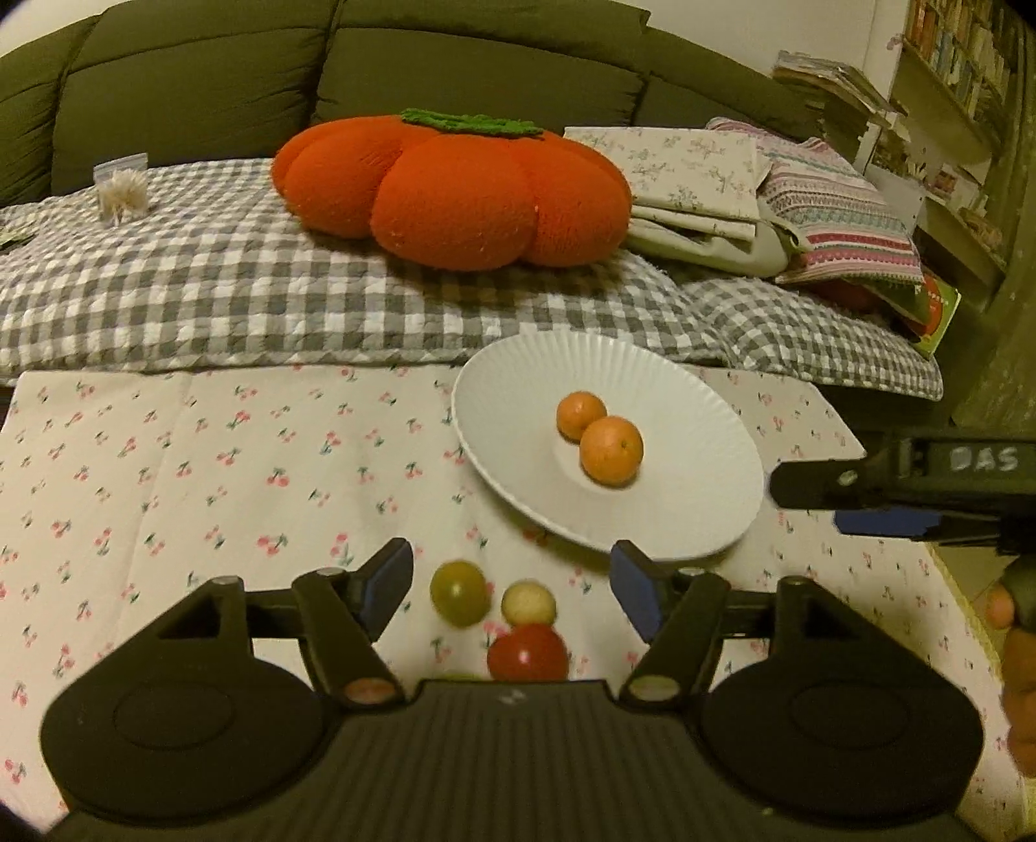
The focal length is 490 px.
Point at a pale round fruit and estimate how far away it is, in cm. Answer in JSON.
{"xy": [528, 603], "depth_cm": 22.2}
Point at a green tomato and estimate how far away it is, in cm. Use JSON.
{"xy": [460, 591], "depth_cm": 21.8}
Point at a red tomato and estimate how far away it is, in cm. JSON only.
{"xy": [528, 653], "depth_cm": 19.4}
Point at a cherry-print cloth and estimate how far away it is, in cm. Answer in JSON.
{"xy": [195, 467], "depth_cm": 25.7}
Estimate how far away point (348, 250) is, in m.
0.370
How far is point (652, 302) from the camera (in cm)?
45.6
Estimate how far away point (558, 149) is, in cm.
39.1
